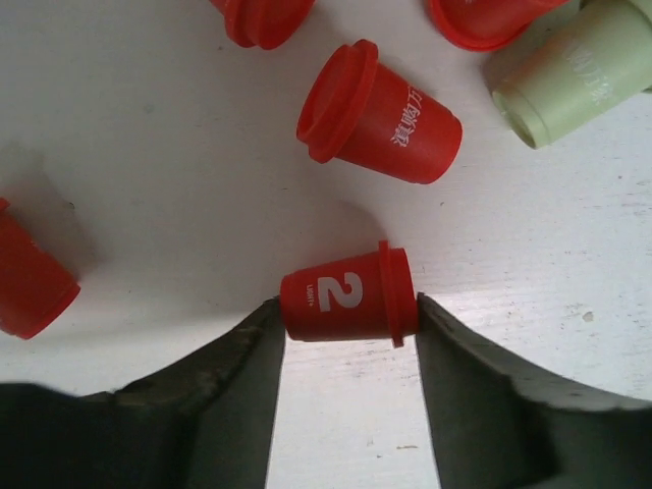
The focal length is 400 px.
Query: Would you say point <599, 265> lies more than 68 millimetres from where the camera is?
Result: Yes.
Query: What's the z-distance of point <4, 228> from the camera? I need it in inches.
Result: Approximately 4.9 inches.
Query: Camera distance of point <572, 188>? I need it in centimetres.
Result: Approximately 14.8 centimetres.
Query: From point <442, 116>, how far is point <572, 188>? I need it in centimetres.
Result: Approximately 6.8 centimetres.
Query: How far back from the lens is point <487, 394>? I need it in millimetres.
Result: Approximately 72 millimetres.
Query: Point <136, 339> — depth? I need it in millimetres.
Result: Approximately 158 millimetres.
